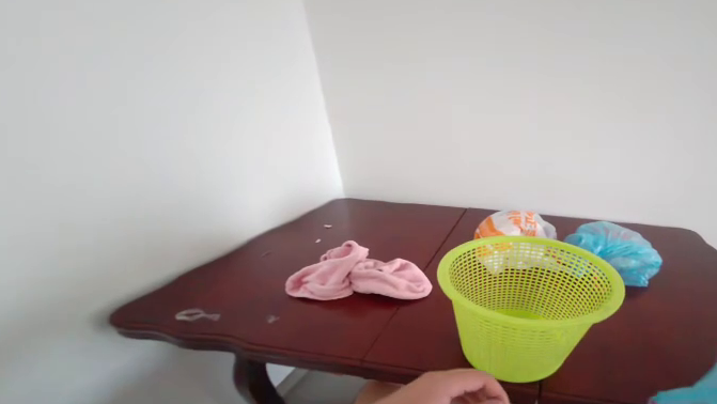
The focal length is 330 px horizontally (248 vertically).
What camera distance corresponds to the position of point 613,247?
61.7cm

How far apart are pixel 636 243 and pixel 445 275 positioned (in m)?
0.549

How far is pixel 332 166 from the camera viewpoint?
54.50 inches

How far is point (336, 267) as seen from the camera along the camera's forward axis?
0.747 meters

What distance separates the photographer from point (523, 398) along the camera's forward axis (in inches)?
16.80

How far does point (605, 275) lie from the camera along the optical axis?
370mm

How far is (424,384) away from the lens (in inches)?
12.74

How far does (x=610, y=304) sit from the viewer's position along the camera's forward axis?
1.062 feet

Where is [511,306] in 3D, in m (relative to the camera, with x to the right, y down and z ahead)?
(0.172, 0.166, 0.351)

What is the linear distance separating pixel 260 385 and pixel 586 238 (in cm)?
88.9

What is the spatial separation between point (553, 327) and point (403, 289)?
38.9 centimetres

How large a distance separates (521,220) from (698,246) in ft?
2.039

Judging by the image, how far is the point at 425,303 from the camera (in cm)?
66.2

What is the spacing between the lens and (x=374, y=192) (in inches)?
55.41

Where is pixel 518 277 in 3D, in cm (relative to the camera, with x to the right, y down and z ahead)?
(20.2, 13.2, 39.0)

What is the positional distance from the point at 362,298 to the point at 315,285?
0.342 feet

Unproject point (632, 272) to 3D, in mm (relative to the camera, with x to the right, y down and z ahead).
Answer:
(606, 212, 594)
